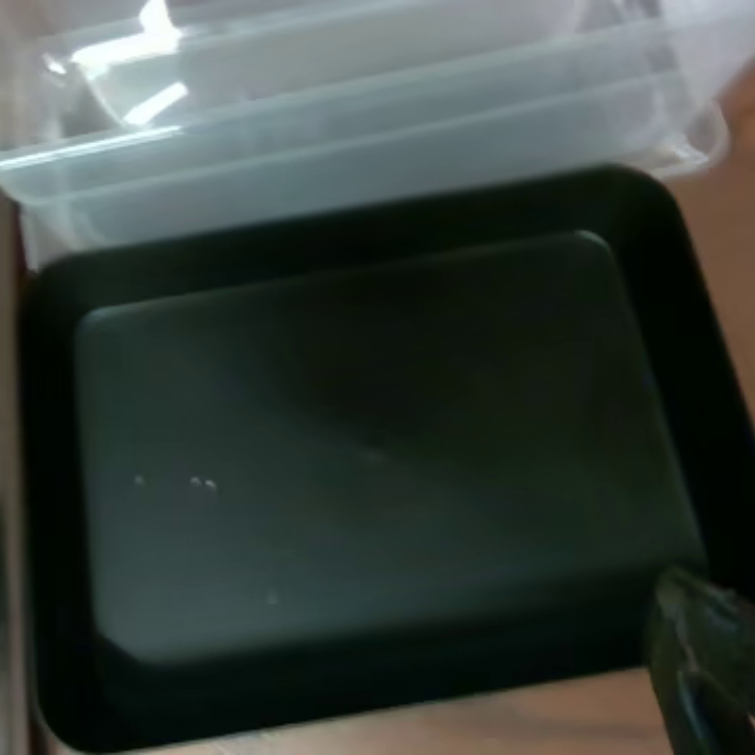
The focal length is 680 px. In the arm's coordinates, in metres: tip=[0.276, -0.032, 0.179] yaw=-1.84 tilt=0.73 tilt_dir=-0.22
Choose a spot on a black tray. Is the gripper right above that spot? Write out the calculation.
Black tray: at (393, 443)
Going straight down, the gripper lands at: (322, 597)
Offset right in the picture: about 0.031 m
Offset up in the picture: about 0.062 m
Picture right, in the arm's axes = (cos(yaw), sin(yaw)) = (cos(-1.84), sin(-1.84)) = (-0.266, -0.964)
Picture up, in the arm's axes = (-sin(yaw), cos(yaw)) = (0.964, -0.266)
Move = offset right * picture right + offset up * picture up = 0.031 * (-0.266, -0.964) + 0.062 * (0.964, -0.266) = (0.052, -0.046) m
Target = tip + move = (0.276, -0.032) + (0.052, -0.046) = (0.328, -0.078) m
Length of the move = sqrt(0.052^2 + (-0.046)^2) = 0.069 m
Lined up (within 0.02 m)? 0.069 >= 0.02, so no
